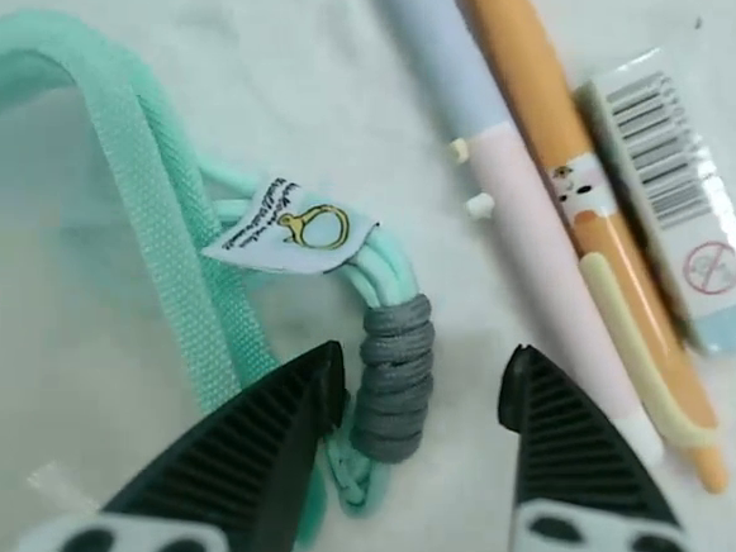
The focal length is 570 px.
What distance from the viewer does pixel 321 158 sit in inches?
5.63

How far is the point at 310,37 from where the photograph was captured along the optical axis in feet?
0.454

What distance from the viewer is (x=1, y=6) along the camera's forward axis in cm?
15.5

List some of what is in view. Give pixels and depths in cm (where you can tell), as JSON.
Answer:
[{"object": "grey-wrapped cord", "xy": [397, 376]}, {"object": "orange pen", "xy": [554, 153], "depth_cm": 12.4}, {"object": "blue-pink pen", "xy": [466, 128], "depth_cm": 12.6}, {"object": "eraser", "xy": [674, 204], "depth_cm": 11.5}]

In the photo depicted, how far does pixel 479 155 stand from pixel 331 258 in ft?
0.137

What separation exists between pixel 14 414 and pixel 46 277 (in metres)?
0.045

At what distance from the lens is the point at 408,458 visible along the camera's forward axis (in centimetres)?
15.3

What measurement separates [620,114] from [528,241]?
0.032 m

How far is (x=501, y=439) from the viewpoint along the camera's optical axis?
147 millimetres

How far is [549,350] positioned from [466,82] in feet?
0.217

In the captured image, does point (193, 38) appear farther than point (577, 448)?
Yes

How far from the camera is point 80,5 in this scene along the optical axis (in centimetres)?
15.0

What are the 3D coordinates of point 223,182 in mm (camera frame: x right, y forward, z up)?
(-37, 146, 24)

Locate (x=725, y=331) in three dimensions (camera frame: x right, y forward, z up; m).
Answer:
(0.073, 0.117, -0.011)

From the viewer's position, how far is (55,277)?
0.167 metres

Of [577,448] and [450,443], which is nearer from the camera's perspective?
[577,448]

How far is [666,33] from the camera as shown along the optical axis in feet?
0.401
